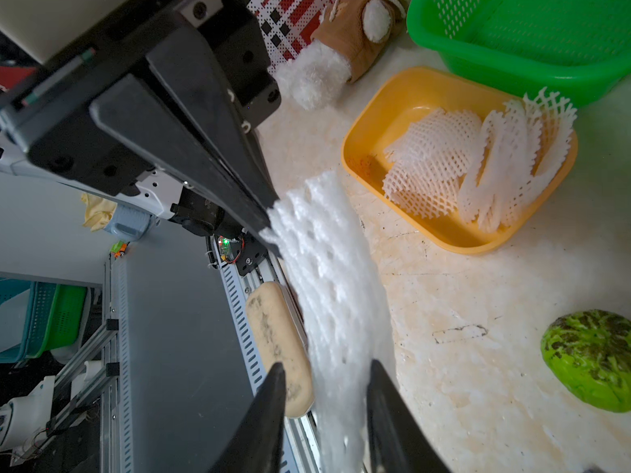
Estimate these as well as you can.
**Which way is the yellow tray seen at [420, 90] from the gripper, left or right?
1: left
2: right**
2: right

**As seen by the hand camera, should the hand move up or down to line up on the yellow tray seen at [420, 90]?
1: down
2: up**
2: up

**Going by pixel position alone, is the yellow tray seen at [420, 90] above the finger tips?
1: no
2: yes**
2: yes

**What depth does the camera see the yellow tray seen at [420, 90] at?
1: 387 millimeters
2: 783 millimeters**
1: 387 millimeters

